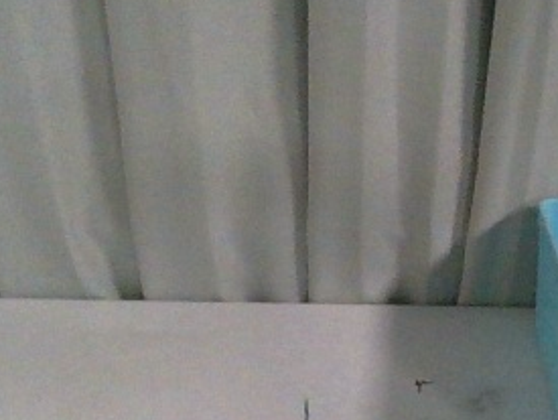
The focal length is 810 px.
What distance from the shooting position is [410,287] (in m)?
0.643

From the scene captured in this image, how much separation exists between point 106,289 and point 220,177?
0.484 feet

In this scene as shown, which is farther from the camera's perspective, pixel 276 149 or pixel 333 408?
pixel 276 149

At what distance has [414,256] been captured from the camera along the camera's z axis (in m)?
0.628

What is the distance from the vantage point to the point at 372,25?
1.768ft

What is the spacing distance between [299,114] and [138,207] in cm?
14.1

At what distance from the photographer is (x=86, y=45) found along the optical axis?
578 mm

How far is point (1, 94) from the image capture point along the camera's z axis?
585mm

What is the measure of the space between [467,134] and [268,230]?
0.166 meters

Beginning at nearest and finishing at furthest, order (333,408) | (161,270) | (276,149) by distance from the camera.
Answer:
(333,408) → (276,149) → (161,270)

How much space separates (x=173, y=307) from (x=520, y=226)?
281mm

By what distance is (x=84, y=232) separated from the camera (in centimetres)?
64.7

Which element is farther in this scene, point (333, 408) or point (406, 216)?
point (406, 216)

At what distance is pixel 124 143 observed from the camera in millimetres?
598

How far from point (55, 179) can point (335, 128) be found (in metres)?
0.209

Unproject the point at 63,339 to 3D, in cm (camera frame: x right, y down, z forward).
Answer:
(-16.3, 10.0, 62.3)

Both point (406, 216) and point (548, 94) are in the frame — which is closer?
point (548, 94)

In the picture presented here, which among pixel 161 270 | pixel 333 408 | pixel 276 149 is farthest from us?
pixel 161 270

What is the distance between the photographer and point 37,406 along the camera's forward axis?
54.7cm

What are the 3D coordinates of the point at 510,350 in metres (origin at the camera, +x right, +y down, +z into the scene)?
(0.171, 0.103, 0.583)

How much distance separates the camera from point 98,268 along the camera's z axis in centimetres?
66.6

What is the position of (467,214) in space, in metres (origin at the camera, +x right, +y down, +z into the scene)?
(0.142, 0.003, 0.606)

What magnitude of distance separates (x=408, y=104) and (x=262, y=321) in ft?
0.659
